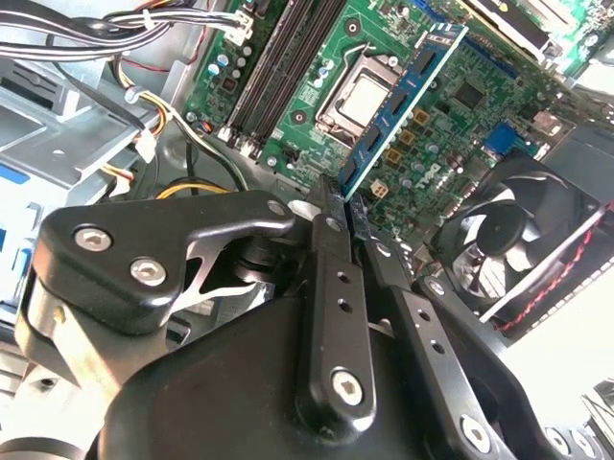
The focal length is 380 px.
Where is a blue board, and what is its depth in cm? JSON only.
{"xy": [437, 43], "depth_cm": 14.3}
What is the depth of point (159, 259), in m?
0.078
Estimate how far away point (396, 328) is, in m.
0.093
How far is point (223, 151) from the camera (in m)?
0.318
